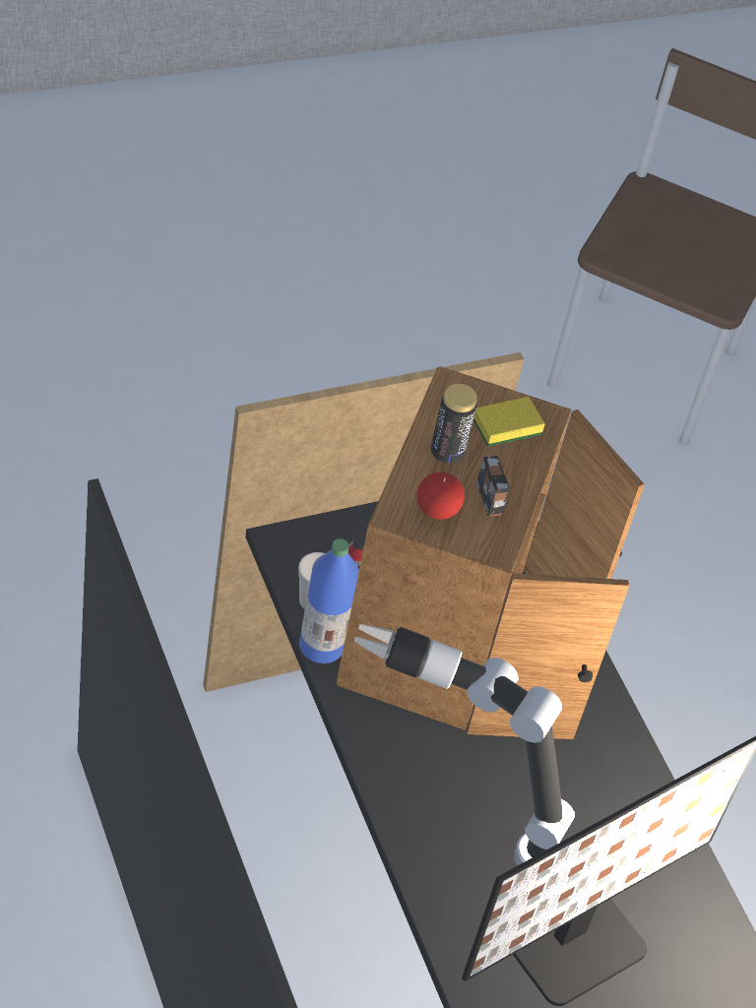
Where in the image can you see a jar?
[454,423]

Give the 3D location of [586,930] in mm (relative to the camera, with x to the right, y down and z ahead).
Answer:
(369, 757, 3711)

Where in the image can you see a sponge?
[508,421]

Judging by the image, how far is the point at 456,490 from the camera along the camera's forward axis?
3618mm

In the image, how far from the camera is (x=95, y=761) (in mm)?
4450

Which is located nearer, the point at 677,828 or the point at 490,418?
the point at 677,828

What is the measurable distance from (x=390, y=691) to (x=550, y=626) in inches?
15.91

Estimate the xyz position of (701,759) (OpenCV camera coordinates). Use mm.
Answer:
(750, 593, 4851)

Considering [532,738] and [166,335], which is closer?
[532,738]

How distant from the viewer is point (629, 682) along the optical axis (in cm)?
496.6

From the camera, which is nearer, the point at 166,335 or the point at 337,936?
the point at 337,936

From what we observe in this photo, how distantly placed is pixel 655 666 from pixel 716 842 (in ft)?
1.589

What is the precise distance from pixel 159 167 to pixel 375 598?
2.488 m

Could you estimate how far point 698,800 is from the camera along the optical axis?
3.516m

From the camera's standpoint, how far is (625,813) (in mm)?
3347

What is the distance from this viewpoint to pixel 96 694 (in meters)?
4.285

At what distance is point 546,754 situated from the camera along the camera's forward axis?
3.565 meters

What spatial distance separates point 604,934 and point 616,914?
0.048 metres

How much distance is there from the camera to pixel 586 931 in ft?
12.188
